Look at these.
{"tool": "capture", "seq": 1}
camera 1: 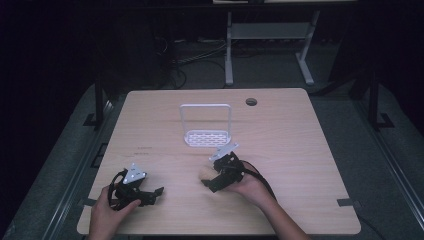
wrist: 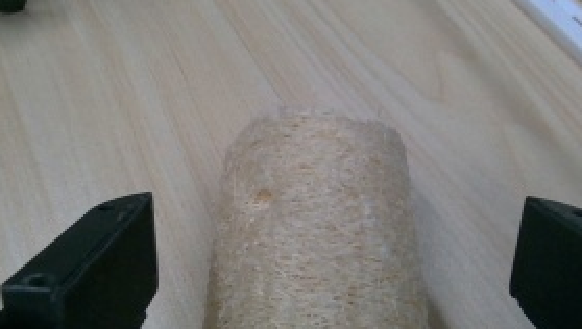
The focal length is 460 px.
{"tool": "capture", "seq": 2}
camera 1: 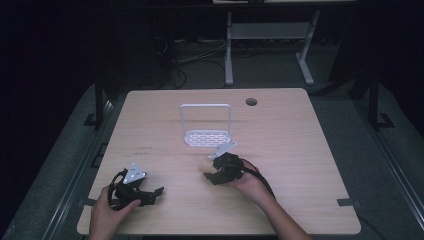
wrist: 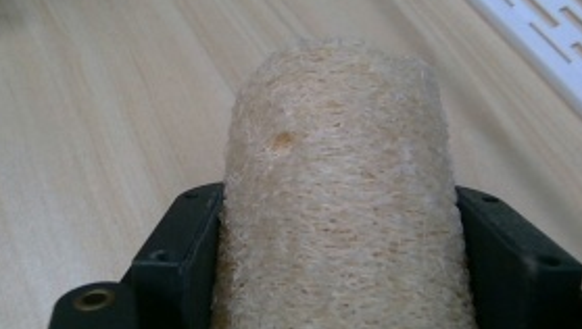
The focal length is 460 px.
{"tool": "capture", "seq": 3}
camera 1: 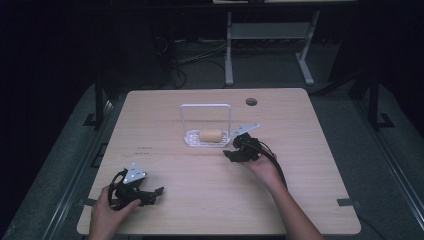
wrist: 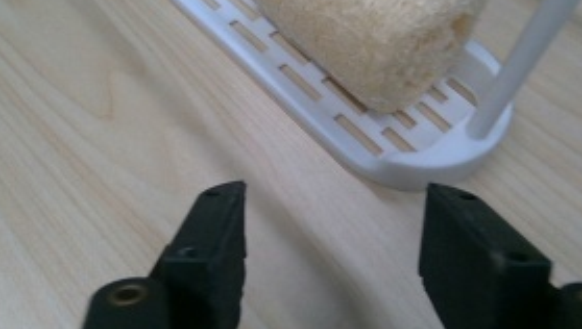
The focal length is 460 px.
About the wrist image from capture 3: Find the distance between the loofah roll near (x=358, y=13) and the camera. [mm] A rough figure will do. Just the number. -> 142
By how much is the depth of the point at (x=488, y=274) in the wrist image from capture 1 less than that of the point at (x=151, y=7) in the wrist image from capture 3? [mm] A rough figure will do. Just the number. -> 70
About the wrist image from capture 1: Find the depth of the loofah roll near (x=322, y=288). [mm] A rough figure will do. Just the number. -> 82
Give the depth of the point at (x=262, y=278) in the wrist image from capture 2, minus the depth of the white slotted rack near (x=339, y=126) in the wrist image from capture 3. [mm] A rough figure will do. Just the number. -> -101
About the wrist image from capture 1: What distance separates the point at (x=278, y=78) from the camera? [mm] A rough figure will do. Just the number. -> 164
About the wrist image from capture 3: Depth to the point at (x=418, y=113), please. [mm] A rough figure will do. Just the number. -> 171
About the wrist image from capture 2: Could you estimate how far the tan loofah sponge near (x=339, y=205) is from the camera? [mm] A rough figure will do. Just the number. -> 62
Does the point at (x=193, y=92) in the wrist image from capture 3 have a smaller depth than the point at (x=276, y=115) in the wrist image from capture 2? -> no
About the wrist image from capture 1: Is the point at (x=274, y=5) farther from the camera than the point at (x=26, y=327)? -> yes
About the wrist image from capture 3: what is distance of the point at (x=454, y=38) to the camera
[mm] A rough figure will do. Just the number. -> 151
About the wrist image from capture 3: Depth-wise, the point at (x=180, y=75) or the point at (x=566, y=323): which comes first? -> point at (x=566, y=323)
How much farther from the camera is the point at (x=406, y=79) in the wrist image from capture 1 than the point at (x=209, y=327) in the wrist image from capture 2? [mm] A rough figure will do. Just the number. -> 89
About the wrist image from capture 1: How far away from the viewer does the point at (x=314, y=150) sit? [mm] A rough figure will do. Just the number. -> 96
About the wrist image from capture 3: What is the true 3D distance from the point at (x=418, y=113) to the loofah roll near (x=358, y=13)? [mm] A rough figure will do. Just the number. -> 49
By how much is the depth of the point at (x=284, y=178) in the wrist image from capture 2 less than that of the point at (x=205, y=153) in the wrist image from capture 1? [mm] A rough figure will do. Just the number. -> 84
